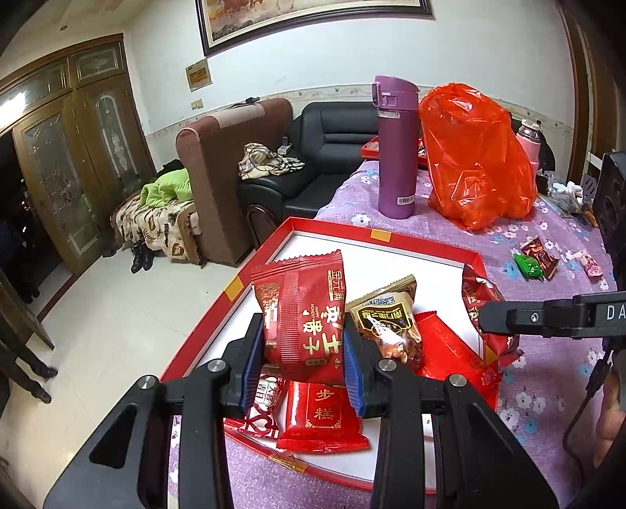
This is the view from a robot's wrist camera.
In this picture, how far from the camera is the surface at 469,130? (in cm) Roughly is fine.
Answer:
27 cm.
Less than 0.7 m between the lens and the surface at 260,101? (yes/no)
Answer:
No.
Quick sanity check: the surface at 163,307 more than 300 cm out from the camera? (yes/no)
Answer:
No.
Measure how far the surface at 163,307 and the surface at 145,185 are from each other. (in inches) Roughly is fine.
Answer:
40 in.
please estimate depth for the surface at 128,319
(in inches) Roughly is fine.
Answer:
51 in.
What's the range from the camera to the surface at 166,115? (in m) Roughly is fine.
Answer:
2.13 m.
